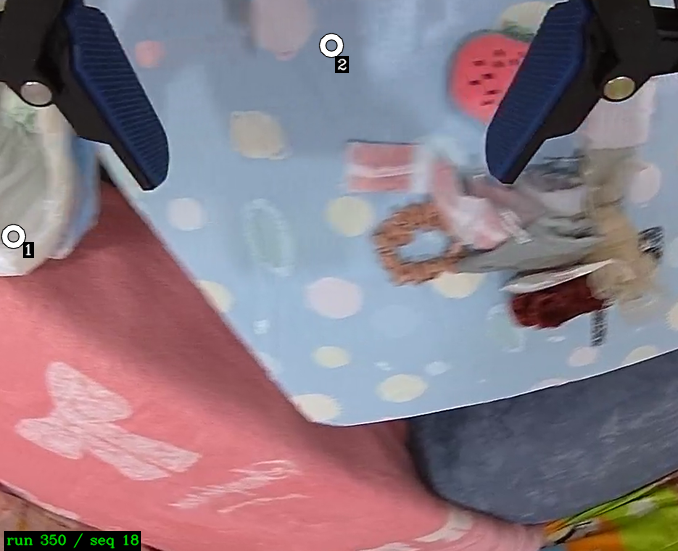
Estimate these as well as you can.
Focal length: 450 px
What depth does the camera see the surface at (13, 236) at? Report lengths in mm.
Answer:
334
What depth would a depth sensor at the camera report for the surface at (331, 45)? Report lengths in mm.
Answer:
247
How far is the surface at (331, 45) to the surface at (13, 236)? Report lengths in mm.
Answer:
325
